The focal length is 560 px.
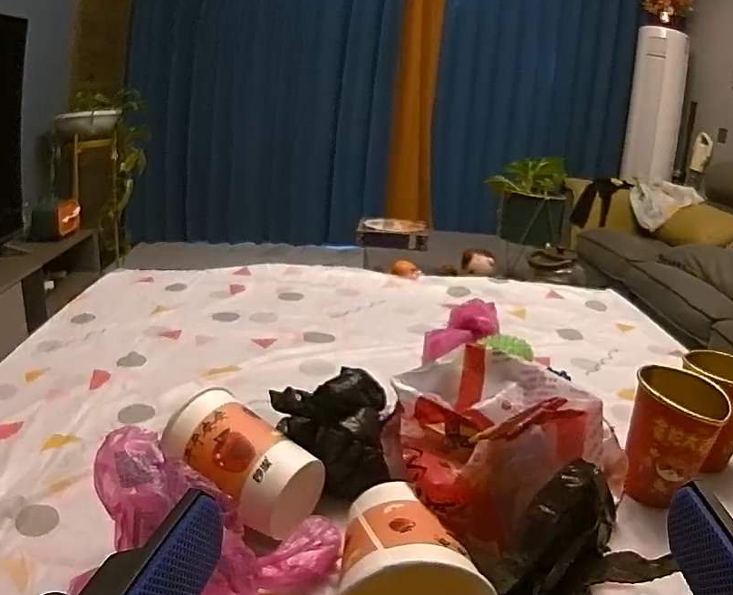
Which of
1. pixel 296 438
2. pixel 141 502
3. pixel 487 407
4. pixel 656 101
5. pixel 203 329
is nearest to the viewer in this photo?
pixel 141 502

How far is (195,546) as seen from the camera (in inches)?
3.75

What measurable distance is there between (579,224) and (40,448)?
9.347 ft

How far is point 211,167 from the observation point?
329.8 cm

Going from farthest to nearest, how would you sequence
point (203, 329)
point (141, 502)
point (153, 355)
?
point (203, 329), point (153, 355), point (141, 502)

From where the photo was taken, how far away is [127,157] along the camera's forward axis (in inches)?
89.39

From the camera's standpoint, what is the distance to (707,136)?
2.92 m

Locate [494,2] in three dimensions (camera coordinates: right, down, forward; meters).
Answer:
(0.733, -1.871, 3.050)

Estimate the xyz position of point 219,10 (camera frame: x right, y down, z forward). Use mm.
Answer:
(-954, -1768, 3006)

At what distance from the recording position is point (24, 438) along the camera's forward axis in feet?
1.19

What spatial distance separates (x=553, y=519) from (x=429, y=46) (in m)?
3.37

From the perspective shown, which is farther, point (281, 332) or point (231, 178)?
point (231, 178)

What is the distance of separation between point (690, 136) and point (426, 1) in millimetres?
1930

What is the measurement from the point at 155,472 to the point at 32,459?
0.20 metres

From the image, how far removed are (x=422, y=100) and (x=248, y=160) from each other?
1119 mm

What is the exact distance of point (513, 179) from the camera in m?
1.64

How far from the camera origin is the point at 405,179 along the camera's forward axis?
10.993 feet

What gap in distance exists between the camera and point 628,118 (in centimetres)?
328.0

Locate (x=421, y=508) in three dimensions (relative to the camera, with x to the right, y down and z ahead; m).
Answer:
(0.025, 0.101, 0.251)

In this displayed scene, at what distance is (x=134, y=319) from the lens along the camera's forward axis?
597 millimetres

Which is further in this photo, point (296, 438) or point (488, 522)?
point (296, 438)
